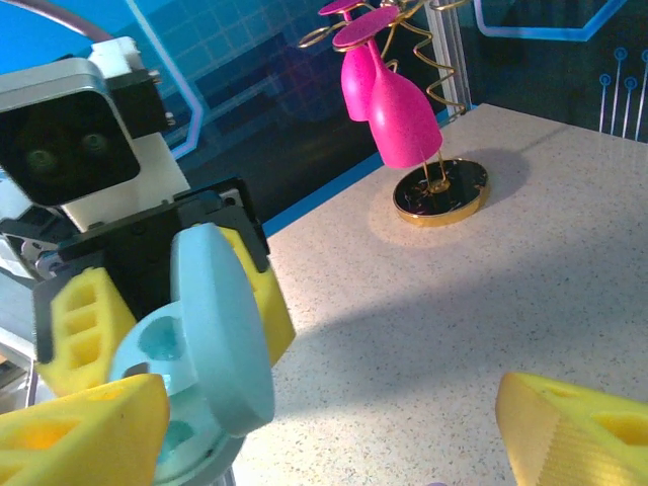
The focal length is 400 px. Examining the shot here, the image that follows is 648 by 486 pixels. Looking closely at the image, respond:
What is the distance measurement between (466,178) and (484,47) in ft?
1.00

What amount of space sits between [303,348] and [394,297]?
14.3cm

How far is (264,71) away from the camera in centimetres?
70.1

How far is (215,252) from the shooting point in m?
0.10

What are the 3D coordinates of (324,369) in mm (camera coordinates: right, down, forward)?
(-1, 155, 505)

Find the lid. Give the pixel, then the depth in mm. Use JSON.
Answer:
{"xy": [218, 324], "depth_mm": 81}

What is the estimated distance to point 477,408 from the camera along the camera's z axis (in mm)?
399

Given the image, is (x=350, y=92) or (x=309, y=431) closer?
(x=309, y=431)

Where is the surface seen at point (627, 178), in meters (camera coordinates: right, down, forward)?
(0.415, -0.094, 0.539)

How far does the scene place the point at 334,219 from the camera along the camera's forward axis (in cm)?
73.5

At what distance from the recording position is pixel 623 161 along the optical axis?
56.5 cm

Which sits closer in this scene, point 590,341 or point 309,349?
point 590,341

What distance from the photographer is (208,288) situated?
0.09m

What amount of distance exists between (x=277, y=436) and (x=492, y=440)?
234 mm

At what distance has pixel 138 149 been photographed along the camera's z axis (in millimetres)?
165

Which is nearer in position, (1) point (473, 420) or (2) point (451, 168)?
(1) point (473, 420)

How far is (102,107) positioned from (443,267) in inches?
19.21

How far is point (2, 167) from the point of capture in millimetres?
131
